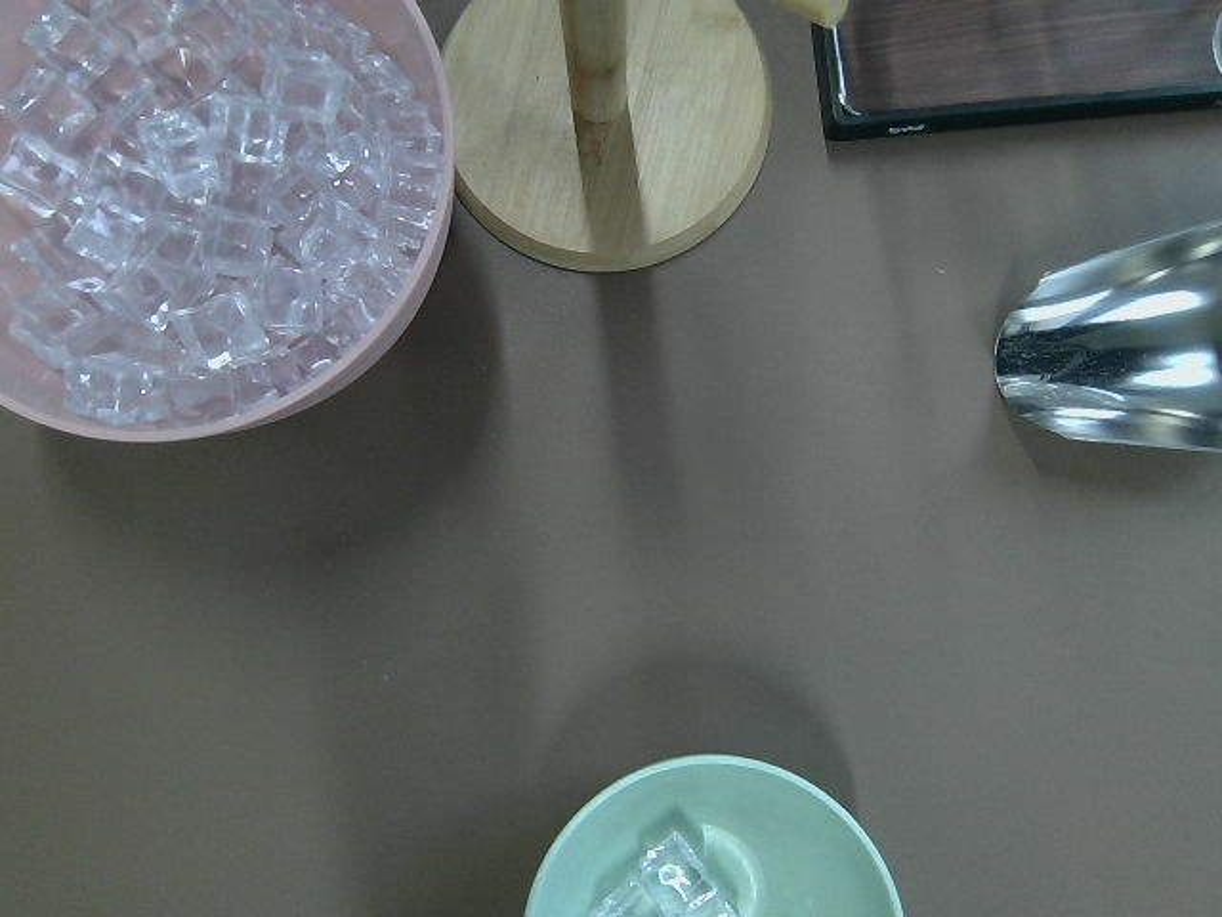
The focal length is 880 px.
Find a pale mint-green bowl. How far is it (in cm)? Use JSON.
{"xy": [764, 822], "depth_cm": 35.5}
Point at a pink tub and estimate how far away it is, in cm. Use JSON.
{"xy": [411, 306], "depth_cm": 31.2}
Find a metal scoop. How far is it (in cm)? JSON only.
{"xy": [1117, 335], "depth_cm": 36.0}
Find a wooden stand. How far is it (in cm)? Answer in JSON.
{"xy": [611, 136], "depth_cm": 38.4}
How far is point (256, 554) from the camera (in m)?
0.38
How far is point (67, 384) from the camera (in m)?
0.31
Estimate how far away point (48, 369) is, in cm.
31.1
